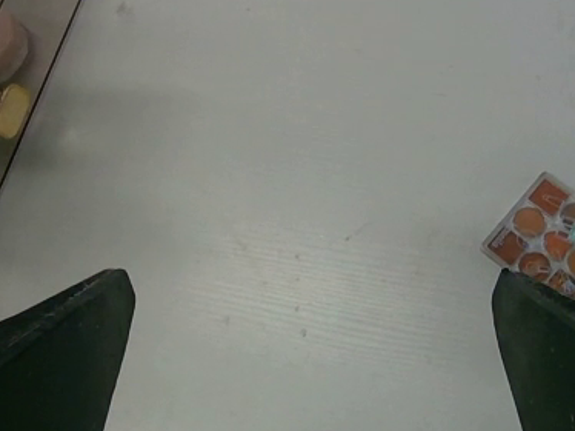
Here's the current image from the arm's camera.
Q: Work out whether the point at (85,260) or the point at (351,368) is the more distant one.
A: The point at (85,260).
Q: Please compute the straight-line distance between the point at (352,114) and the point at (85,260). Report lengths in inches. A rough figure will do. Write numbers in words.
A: Nine inches.
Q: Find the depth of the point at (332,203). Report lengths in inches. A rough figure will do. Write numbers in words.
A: Sixteen inches.
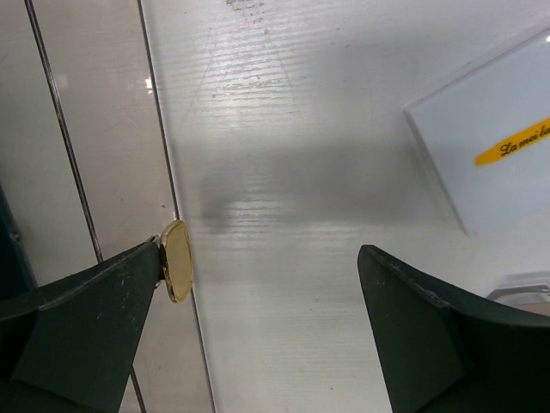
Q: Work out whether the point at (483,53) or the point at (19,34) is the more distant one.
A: The point at (19,34).
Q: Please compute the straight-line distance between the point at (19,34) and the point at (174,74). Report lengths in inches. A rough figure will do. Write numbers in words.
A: Three inches.
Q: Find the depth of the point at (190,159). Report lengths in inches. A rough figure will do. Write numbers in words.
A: Seven inches.
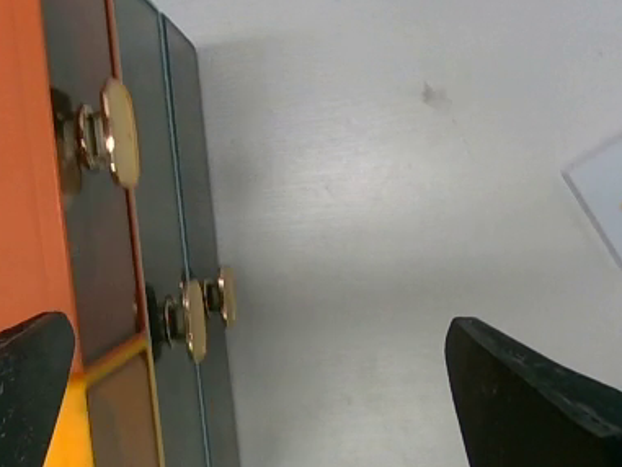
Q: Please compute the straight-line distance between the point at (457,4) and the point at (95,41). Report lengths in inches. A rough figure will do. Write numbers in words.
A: Ten inches.
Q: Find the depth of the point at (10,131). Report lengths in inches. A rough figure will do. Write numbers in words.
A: Eight inches.
